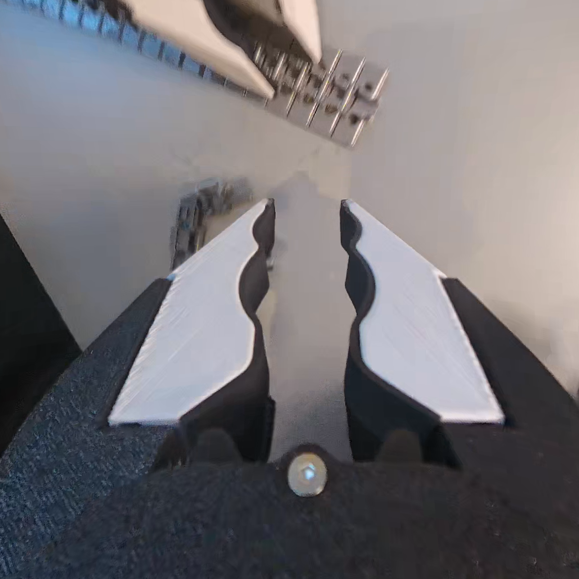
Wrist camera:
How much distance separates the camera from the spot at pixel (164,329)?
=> about 0.08 m
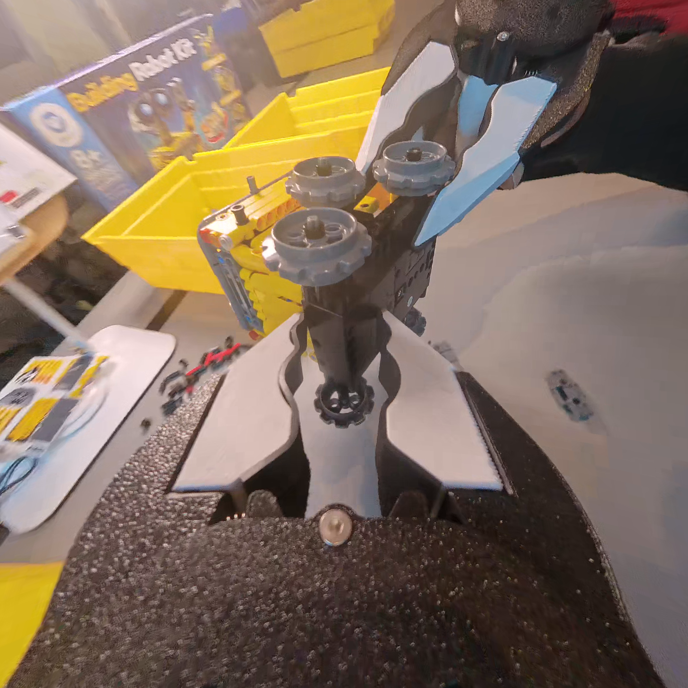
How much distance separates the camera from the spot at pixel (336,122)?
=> about 0.54 m
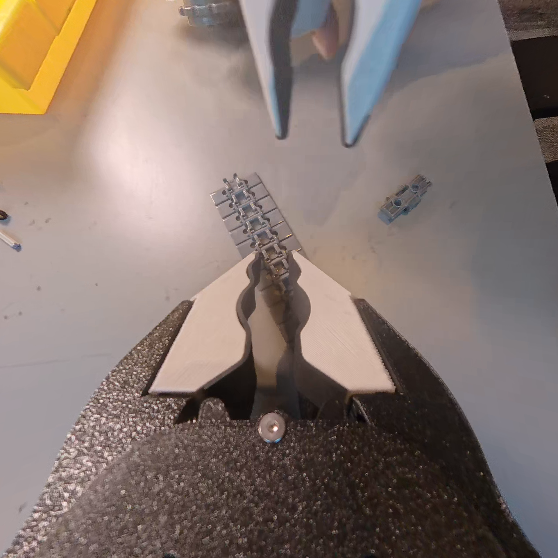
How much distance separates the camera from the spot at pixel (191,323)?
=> about 0.08 m
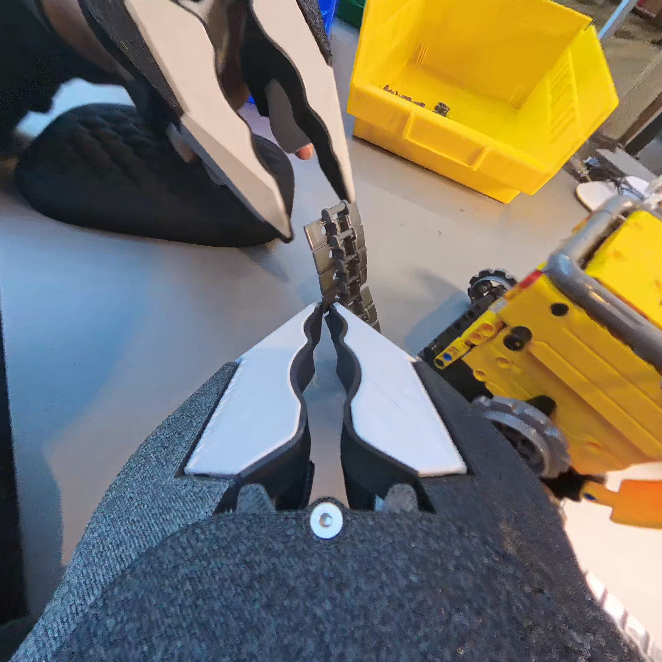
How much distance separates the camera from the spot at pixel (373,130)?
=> about 0.30 m
